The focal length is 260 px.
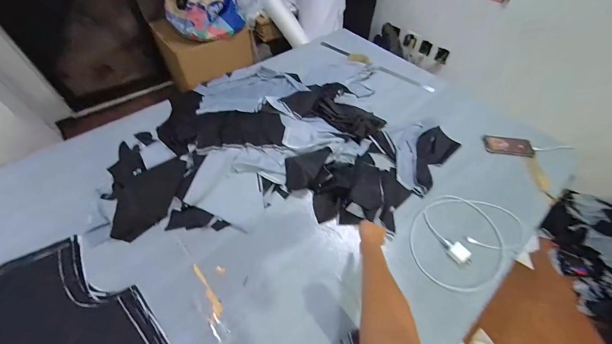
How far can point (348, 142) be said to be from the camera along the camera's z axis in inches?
36.26

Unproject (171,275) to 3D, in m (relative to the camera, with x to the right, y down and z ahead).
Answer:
(-0.350, 0.268, 0.672)

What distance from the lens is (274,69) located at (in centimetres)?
119.2

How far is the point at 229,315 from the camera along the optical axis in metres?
0.613

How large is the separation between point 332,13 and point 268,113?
128.7 centimetres

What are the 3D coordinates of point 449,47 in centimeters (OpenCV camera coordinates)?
(98.5, -85.1, 177.2)

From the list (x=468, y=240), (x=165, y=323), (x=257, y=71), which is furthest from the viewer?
(x=257, y=71)

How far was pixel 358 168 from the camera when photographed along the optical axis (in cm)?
84.8

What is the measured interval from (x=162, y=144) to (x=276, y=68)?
0.607 metres

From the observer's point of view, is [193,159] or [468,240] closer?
[468,240]

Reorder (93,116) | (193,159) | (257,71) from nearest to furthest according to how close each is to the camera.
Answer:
(193,159) → (257,71) → (93,116)

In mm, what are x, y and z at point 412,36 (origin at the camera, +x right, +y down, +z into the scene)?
(809, -1027, 1965)

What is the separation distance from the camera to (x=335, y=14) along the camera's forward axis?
181.7 cm

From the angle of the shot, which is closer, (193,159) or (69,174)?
(193,159)

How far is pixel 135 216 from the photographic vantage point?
74.1cm

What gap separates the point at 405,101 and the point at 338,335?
2.966 feet

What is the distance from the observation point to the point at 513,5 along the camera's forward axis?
136.2cm

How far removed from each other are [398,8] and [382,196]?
181.3 cm

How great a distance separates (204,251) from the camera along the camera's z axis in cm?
71.1

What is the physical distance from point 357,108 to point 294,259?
0.644 m

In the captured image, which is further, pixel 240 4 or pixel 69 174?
pixel 240 4

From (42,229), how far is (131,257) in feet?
2.131

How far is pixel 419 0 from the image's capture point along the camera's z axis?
1834 millimetres
